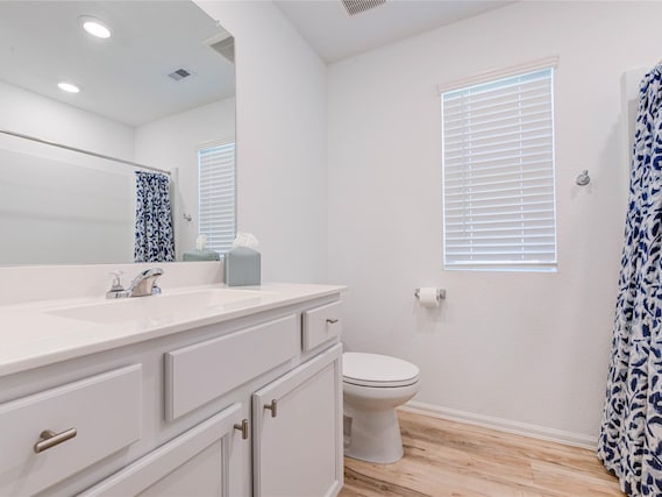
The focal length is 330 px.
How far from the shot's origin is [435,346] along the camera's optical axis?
2040mm

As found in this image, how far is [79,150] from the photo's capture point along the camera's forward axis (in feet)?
3.48

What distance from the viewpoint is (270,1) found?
1.83 meters

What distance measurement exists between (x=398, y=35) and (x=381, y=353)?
2.07 m

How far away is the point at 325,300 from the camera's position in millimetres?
1241

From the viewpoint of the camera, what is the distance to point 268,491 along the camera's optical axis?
885 mm

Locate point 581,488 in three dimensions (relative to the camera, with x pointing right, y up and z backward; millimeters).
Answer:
(1068, -1022, -1396)

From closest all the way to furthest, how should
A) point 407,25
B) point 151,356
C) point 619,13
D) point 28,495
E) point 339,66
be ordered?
point 28,495, point 151,356, point 619,13, point 407,25, point 339,66

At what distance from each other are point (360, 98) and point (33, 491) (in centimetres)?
241

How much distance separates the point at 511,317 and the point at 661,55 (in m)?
1.45

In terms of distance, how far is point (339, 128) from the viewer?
2.41 m

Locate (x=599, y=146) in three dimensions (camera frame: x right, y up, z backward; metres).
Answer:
(1.36, 0.52, -1.66)

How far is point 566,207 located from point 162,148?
194 cm

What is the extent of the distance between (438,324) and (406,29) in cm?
185

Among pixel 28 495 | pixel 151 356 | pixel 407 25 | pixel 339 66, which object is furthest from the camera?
pixel 339 66

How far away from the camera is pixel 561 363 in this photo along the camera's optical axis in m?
1.74

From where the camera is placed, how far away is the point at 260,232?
5.65ft

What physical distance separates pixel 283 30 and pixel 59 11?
3.97 feet

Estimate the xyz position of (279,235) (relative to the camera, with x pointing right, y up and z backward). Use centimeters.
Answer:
(-29, 7, -188)

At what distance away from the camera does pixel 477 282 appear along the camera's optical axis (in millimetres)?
1940

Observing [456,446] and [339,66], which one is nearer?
[456,446]

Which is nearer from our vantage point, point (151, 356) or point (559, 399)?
point (151, 356)

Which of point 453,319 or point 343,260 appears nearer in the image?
point 453,319
